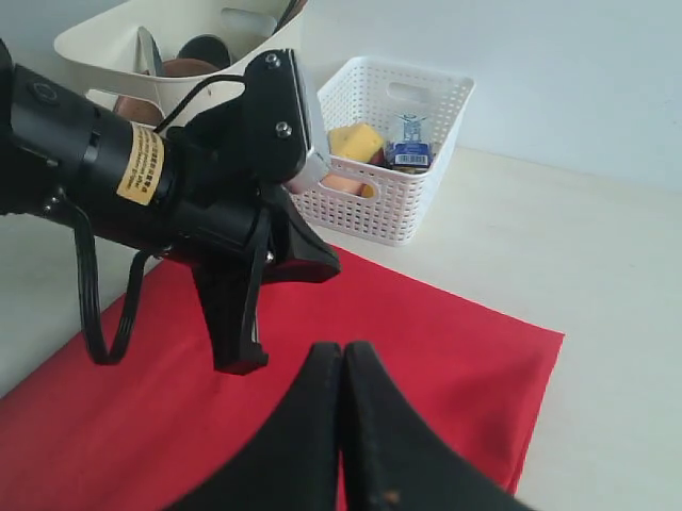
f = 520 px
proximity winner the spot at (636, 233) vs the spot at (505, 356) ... the spot at (505, 356)
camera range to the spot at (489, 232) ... 51.8 centimetres
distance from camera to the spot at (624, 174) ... 58.4 centimetres
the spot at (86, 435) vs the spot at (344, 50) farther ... the spot at (344, 50)
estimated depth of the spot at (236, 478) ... 6.7 centimetres
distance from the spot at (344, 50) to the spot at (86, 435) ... 47.0 centimetres
